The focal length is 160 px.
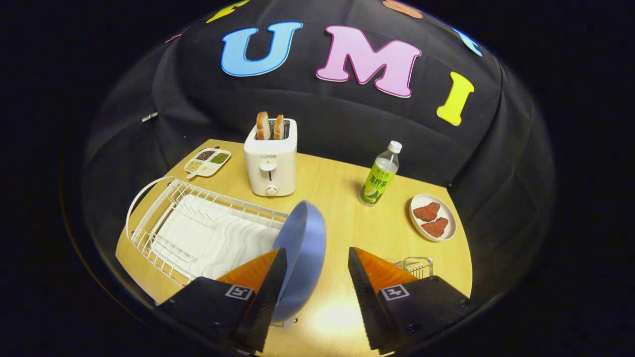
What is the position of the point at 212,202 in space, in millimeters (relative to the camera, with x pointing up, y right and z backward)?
(-51, -289, -356)

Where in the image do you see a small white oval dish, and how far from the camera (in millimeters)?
(433, 217), 424 millimeters

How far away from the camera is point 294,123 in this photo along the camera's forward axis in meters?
0.432

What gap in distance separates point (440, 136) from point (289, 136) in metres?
0.634

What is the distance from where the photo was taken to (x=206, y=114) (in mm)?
514

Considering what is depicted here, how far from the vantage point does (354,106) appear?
1.619 ft

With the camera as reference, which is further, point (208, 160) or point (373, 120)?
point (373, 120)

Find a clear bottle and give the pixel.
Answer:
(380,173)

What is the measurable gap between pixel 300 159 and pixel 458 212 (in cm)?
94.4

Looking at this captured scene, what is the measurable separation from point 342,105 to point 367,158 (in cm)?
27.7

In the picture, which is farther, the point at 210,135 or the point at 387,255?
the point at 210,135

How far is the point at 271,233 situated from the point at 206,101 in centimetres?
65.8

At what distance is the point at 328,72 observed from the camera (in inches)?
15.84

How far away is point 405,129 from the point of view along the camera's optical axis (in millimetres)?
542

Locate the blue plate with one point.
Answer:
(305, 248)

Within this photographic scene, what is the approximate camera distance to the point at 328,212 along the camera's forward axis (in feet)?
1.378

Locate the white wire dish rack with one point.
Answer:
(198, 233)

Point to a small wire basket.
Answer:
[415,267]

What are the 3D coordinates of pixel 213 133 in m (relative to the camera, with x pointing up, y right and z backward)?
(0.277, -0.501, -0.593)

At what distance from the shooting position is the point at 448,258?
31.9cm

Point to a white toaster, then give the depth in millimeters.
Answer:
[271,161], 328 millimeters

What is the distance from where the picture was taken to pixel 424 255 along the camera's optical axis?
0.335 meters

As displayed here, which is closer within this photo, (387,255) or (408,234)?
(387,255)
